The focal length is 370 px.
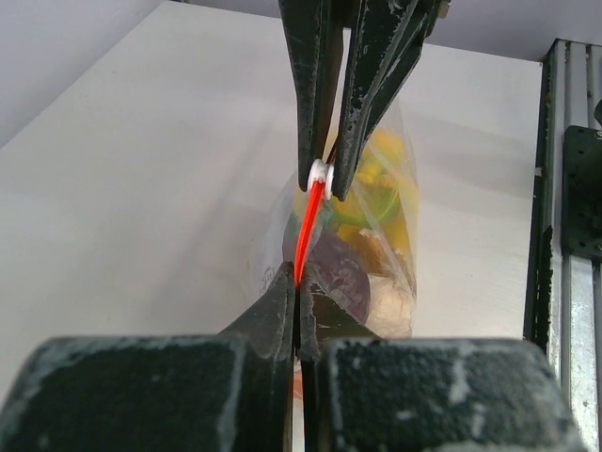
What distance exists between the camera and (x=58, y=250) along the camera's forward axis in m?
0.419

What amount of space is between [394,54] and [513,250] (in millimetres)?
347

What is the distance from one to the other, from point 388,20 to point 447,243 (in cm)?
33.2

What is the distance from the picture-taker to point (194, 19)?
2.246 feet

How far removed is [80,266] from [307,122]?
1.231ft

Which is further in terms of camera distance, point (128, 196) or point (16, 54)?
point (16, 54)

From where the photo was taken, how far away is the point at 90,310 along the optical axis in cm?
37.8

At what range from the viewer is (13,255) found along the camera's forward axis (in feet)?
1.370

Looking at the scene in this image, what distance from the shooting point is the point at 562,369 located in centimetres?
32.9

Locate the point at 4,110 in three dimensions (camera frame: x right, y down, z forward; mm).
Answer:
(-434, -168, 525)

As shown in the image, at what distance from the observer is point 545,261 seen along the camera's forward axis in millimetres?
390

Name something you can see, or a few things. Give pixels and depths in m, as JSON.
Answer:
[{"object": "zip strip", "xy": [306, 226], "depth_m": 0.135}]

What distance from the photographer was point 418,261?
393mm

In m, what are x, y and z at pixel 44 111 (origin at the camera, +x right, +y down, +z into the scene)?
(-0.399, -0.177, 0.558)

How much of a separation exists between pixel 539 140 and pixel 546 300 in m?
0.238

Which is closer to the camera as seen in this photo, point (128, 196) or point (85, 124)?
point (128, 196)

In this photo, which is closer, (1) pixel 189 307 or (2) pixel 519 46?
(1) pixel 189 307

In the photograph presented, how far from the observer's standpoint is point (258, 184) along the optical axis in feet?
1.511
